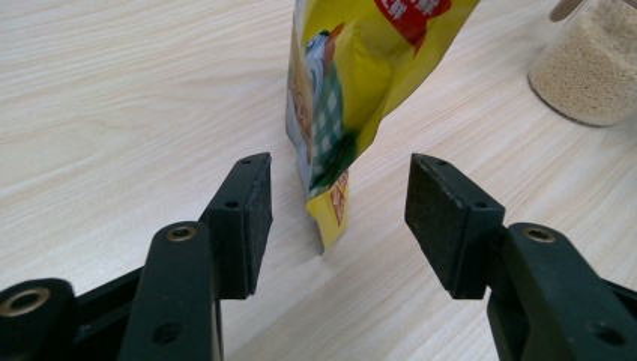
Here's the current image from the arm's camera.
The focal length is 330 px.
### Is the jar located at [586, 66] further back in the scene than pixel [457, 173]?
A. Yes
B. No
A. Yes

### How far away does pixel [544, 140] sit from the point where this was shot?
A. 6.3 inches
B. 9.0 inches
B. 9.0 inches

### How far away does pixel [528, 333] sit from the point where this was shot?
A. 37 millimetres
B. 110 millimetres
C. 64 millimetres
C. 64 millimetres

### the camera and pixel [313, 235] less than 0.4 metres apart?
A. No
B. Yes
B. Yes

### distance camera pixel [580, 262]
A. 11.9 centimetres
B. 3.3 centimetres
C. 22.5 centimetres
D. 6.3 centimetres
D. 6.3 centimetres

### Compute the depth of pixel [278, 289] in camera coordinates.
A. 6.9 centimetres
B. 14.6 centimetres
B. 14.6 centimetres

